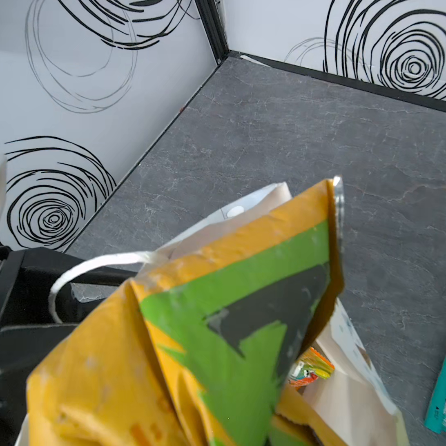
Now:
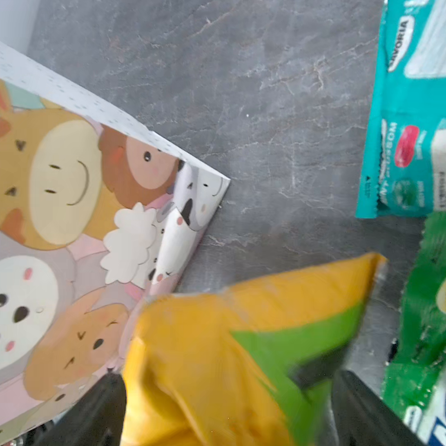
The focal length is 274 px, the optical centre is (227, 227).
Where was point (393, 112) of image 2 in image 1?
out of view
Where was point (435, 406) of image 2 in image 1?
out of view
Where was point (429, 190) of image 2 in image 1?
out of view
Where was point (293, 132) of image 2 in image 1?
[382, 347]
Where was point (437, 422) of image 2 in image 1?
out of view
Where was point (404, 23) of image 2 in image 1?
out of view
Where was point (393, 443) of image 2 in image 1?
on the gripper
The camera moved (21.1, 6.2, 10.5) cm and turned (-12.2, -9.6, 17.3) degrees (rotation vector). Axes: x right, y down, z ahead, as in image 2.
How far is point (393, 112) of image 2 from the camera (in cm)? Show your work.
Same point in image 1: out of view, so can't triangulate
Depth by eye ~ 13.4 cm
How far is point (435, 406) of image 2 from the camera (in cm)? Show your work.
Same point in image 1: out of view, so can't triangulate
Depth by eye ~ 12.3 cm
